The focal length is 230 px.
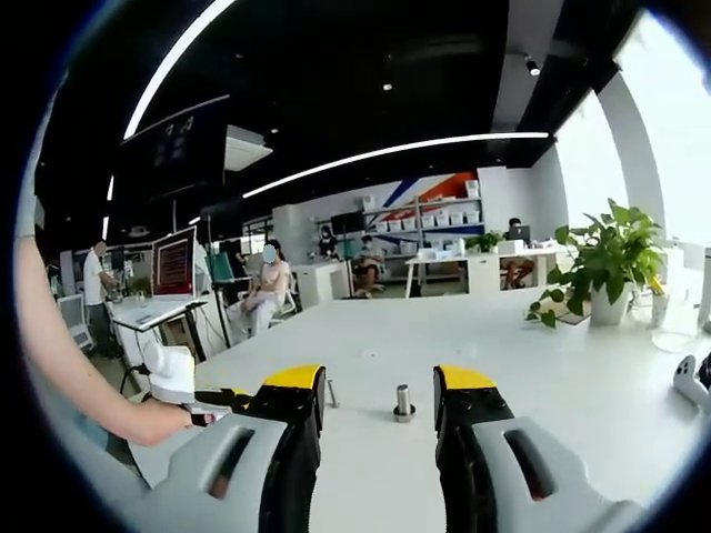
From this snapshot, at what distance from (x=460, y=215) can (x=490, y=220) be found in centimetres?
62.5

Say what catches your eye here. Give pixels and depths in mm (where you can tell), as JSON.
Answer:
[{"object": "table", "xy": [578, 378]}, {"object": "short stud", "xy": [403, 403], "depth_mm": 308}]

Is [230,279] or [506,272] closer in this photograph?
[230,279]

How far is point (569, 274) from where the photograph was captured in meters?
0.462

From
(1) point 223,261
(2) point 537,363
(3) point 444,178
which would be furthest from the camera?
(3) point 444,178

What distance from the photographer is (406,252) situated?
468.3 cm

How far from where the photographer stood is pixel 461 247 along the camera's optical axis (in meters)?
3.000

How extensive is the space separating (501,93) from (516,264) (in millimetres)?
2480

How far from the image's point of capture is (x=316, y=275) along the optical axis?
11.438 feet

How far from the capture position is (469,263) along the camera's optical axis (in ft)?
8.772

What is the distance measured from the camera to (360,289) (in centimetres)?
440.5

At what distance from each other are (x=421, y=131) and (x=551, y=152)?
2.390 meters

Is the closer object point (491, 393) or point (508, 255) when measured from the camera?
point (491, 393)

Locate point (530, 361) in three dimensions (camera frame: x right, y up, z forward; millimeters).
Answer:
(341, -211, 382)

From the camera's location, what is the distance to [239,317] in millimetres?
1990

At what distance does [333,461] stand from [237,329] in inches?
85.20

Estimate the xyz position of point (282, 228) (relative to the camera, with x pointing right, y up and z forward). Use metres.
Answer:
(-2.099, 0.827, 5.292)

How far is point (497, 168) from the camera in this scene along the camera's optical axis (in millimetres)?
4089
